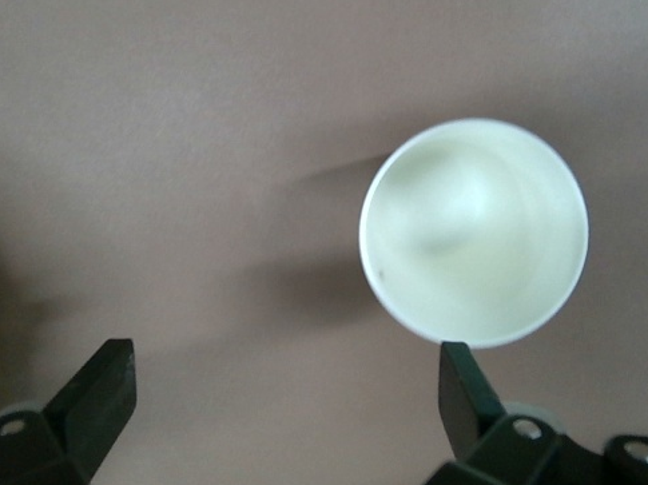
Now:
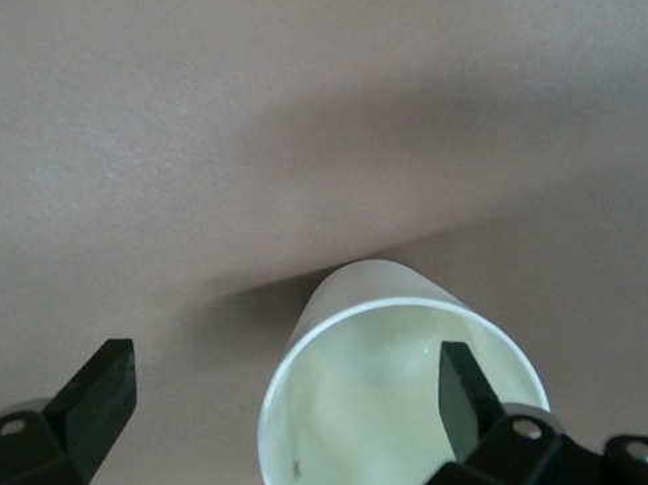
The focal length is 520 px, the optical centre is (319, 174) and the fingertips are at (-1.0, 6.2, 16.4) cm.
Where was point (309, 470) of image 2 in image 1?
[392, 274]
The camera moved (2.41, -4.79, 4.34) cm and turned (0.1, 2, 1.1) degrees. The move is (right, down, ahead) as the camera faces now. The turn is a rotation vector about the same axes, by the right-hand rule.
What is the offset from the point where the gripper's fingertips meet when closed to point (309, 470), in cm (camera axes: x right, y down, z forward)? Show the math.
Same point in image 1: (392, 274)
Lens distortion: small
Corrected for the turn = (392, 274) rotated by (-0.1, -2, -1.1) degrees = (375, 273)
Parallax in y = 273 − 470 = -197 px
Pixels from centre = 273 − 174 = 99 px
Depth = (focal length × move down − pixels from centre × move ahead) / parallax = (520 × (-4.79) − 99 × 4.34) / (-197) = (-2490.8 − 429.66) / (-197) = -2920.46 / (-197) = 14.8 cm
Right of the camera = (x − centre x) × depth / focal length = (309 − 319) × 14.8 / 520 = -0.3 cm
Down from the camera = (y − centre y) × depth / focal length = (470 − 174) × 14.8 / 520 = 8.4 cm
Offset = (right, down, depth) − fingertips = (-0.3, 8.4, 14.8) − (-1.0, 6.2, 16.4) = (0.7, 2.2, -1.6) cm
Would closing now pinch that exact spot? no
